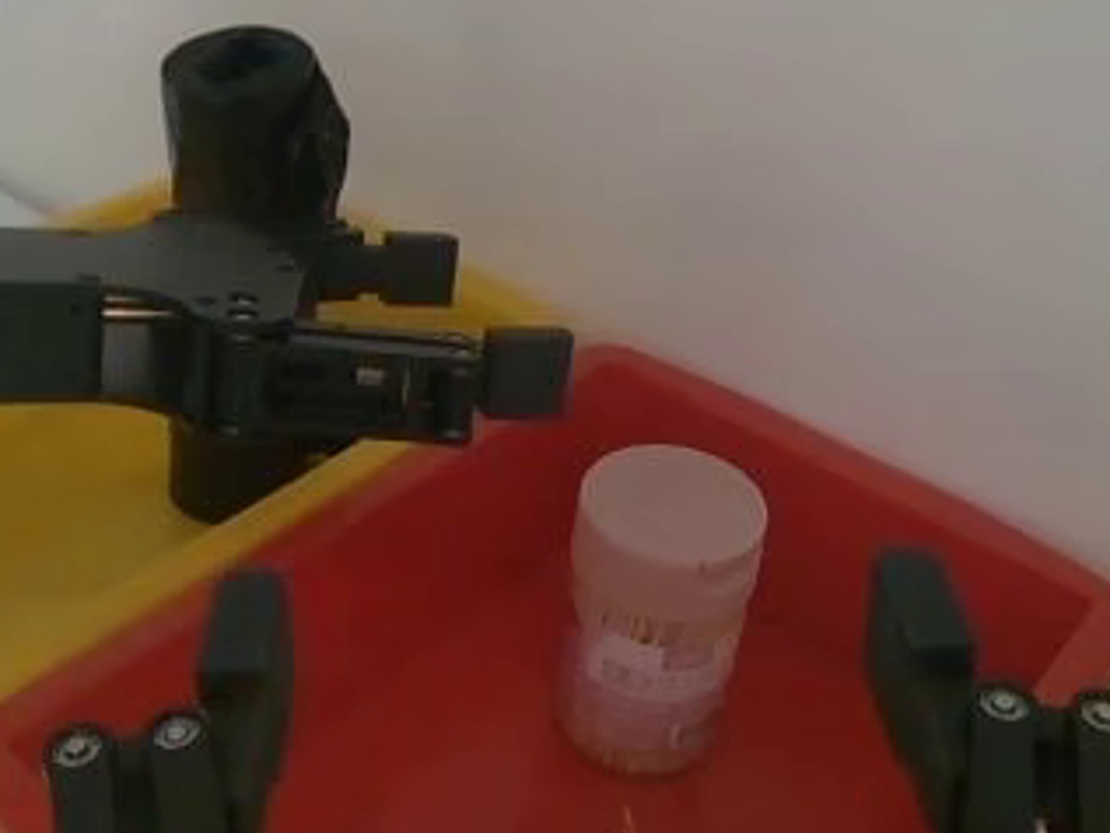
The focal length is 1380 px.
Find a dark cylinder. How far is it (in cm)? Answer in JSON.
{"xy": [257, 124], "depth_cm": 37.3}
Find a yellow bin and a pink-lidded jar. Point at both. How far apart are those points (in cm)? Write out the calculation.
Yellow bin: pixel (15, 530), depth ≈ 44.0 cm
Pink-lidded jar: pixel (670, 530), depth ≈ 34.8 cm
Offset in the image plane ≈ 20.0 cm
Depth offset = 44.0 − 34.8 = 9.2 cm
Distance = √(offset in the image plane² + depth offset²) = √(20.0² + 9.2²) = 22.0 cm
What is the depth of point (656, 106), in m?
0.43
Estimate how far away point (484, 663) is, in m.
0.41
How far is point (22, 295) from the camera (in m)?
0.26
